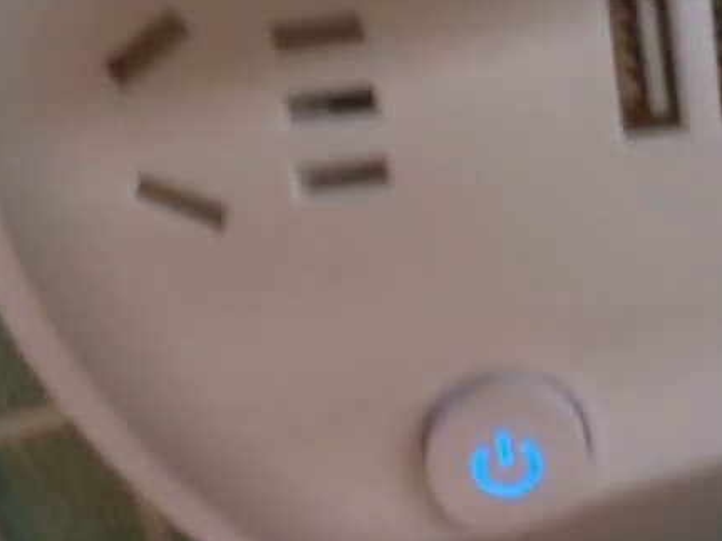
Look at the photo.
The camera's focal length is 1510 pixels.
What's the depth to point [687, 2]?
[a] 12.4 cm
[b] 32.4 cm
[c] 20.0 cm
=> a
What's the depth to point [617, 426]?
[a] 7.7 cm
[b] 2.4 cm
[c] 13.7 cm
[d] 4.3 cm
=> c
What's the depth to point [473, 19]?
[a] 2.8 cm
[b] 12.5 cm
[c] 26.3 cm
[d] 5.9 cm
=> b
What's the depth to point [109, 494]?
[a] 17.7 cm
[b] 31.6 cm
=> a
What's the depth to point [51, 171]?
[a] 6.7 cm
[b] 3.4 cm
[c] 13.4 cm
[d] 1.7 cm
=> c
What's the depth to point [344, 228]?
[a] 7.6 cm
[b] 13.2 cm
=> b
